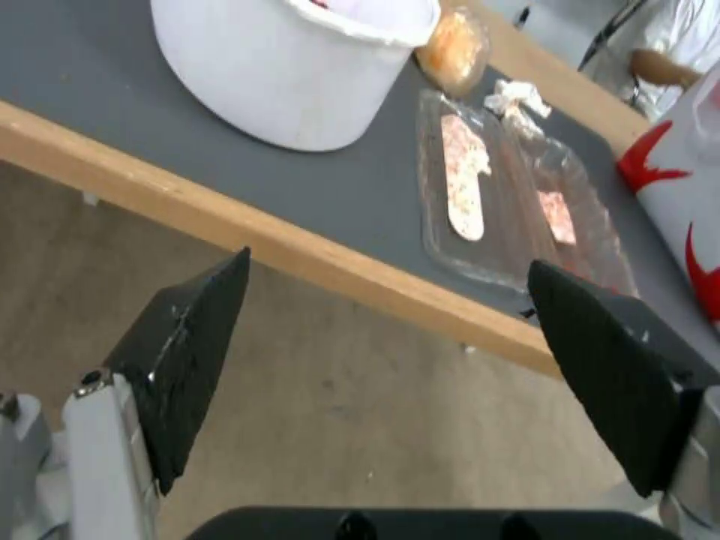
A straight line from the spot at (115, 255) to the bowl located at (300, 75) would be 100.2 centimetres long.
Measured in 3D, the distance from the spot at (121, 194) to the spot at (621, 379) is 25.0 centimetres.
The scene depth at the bowl located at (300, 75) is 22.1 centimetres.
The scene depth at the spot at (145, 181) is 21.3 centimetres.
The distance between the lens and the spot at (288, 481) is 88.0 centimetres.
Of the spot at (116, 233) and the spot at (121, 194), nearest the camera position is the spot at (121, 194).
From the lens, the spot at (115, 255) is about 99.3 centimetres away.
